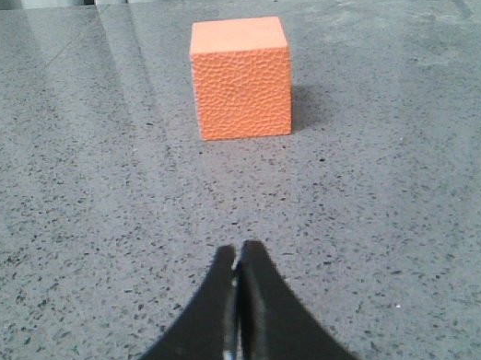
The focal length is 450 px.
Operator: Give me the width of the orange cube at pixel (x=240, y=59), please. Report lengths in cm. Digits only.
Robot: 5.8
